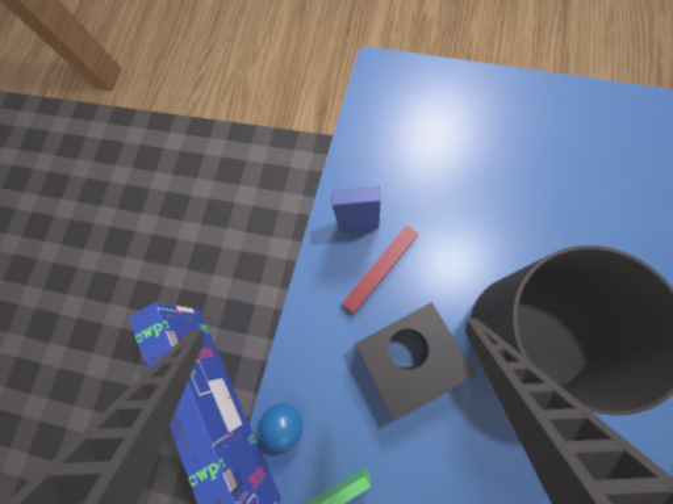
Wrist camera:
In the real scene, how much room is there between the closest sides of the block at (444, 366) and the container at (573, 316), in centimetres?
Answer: 2
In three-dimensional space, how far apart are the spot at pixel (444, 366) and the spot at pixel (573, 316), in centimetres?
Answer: 14
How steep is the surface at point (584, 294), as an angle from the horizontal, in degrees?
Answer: 90
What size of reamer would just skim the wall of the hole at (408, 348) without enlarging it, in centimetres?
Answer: 4
